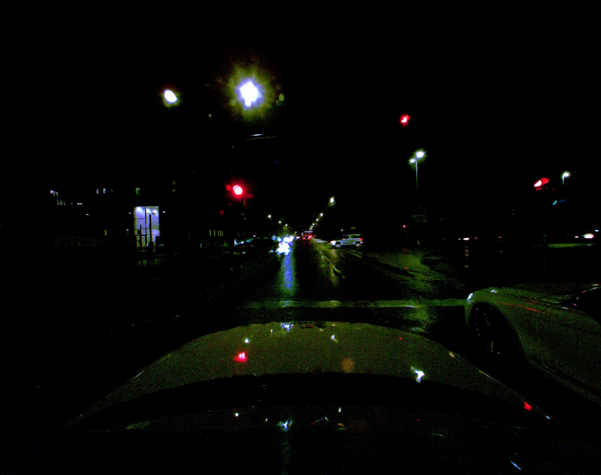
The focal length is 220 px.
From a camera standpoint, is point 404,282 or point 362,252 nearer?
point 404,282

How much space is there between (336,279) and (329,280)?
235 millimetres

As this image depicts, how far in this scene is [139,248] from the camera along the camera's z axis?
32711 mm

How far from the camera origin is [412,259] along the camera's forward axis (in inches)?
548

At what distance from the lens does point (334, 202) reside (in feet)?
186

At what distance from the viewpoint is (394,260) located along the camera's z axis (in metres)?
13.4

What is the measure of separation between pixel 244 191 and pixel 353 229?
129 feet

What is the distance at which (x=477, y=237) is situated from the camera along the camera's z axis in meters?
27.2

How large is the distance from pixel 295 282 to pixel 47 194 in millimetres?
6068

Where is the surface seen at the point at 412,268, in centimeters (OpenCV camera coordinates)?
(486, 143, 1017)

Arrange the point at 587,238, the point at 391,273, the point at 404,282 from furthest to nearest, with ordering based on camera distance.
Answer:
the point at 587,238 > the point at 391,273 > the point at 404,282

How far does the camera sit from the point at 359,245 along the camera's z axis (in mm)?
27430

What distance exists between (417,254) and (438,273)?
8.66m

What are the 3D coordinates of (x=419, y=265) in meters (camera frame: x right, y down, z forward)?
(5.65, 1.42, 11.07)

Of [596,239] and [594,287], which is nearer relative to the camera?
[594,287]

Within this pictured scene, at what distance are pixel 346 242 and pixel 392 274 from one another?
18321 mm

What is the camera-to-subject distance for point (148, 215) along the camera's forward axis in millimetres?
28377

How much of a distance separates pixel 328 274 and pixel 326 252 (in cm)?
1166

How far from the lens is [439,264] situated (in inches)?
448

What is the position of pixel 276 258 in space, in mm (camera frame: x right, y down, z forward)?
(-1801, 1436, 14418)

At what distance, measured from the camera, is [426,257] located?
48.5ft

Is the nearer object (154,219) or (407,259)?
(407,259)

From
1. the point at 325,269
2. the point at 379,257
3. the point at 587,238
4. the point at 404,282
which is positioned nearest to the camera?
the point at 404,282
